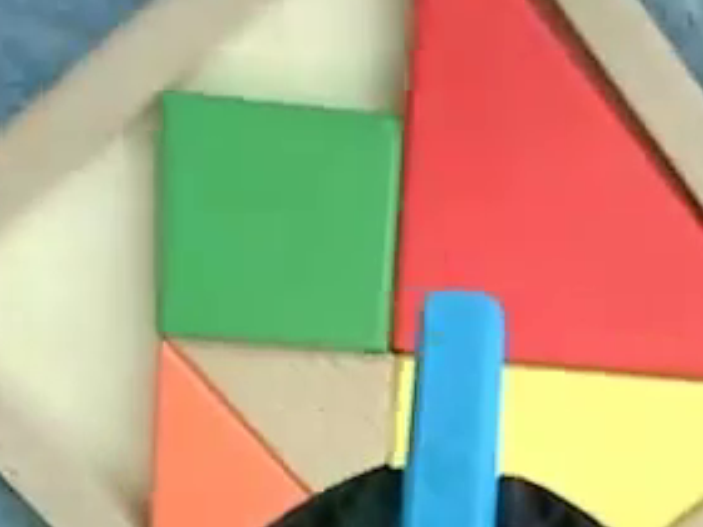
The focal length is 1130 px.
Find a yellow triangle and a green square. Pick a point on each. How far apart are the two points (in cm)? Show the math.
Yellow triangle: pixel (661, 437), depth ≈ 17.9 cm
Green square: pixel (279, 222), depth ≈ 16.6 cm
Offset across the image ≈ 6.7 cm
Depth offset = 17.9 - 16.6 = 1.3 cm
Total distance = √(offset across the image² + depth offset²) = √(6.7² + 1.3²) = 6.8 cm
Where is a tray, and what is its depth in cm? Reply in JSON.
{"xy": [686, 91], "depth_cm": 17.0}
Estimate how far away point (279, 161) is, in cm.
16.4
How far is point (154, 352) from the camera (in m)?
0.178
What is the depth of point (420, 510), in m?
0.112
